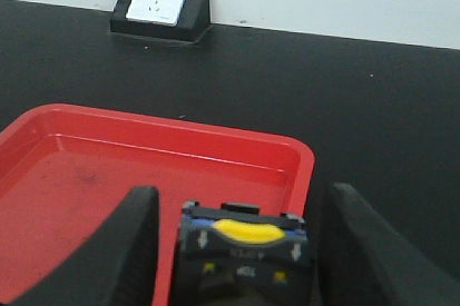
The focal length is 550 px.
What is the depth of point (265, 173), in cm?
58.8
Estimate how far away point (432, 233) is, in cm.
51.4
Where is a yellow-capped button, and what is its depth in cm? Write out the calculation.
Position in the image: (254, 234)
Endpoints: (215, 228), (283, 236)
Size in pixels = √((283 − 215)² + (236 − 228)²) = 68 px
Real size ≈ 1.4 cm
Distance from the camera = focal length × real size ÷ size in pixels = 550 × 1.4 ÷ 68 = 11.3 cm
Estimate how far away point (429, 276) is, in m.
0.083
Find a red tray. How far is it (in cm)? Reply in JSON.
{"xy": [26, 200], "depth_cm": 54.3}
